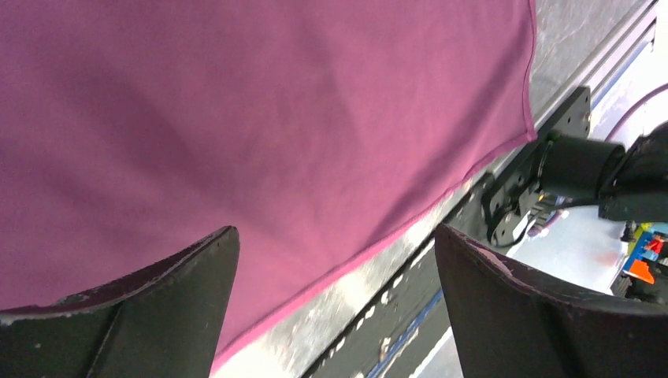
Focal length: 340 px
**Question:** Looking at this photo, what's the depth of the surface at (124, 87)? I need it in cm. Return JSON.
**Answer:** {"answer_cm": 13.5}

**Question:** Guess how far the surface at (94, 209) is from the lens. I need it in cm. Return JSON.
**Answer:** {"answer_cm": 14.1}

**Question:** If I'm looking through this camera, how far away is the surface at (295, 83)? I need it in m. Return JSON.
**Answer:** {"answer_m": 0.178}

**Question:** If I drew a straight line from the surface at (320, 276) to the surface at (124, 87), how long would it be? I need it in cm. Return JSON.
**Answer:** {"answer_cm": 15.3}

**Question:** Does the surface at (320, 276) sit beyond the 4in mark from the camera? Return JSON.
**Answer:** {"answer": true}

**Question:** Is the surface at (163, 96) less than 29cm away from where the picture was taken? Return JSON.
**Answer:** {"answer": true}

